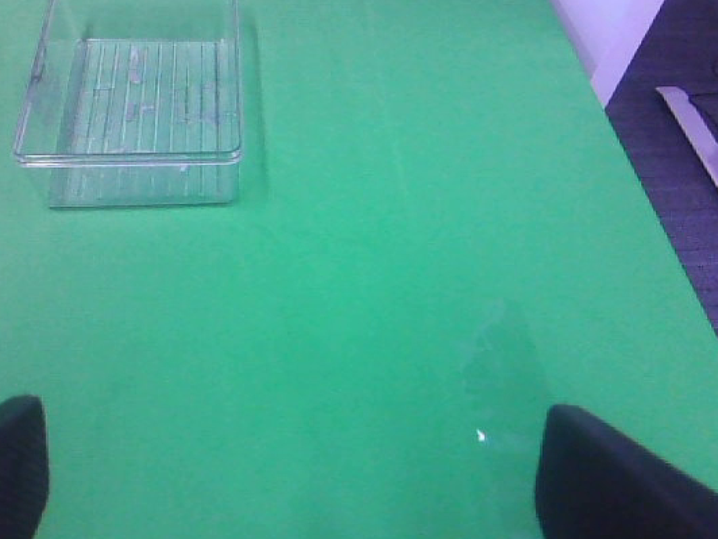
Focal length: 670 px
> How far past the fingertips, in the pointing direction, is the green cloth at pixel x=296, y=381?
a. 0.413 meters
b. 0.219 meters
b. 0.219 meters
